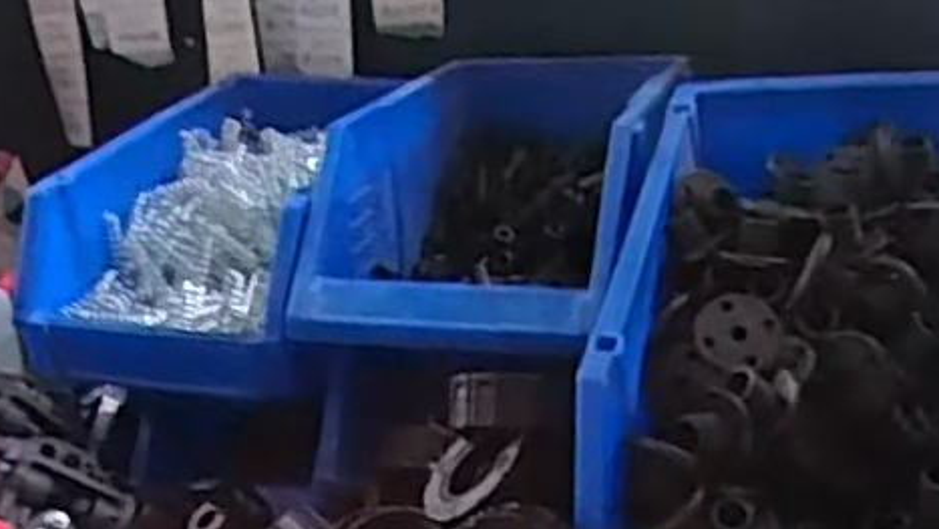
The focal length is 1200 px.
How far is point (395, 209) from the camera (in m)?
0.749
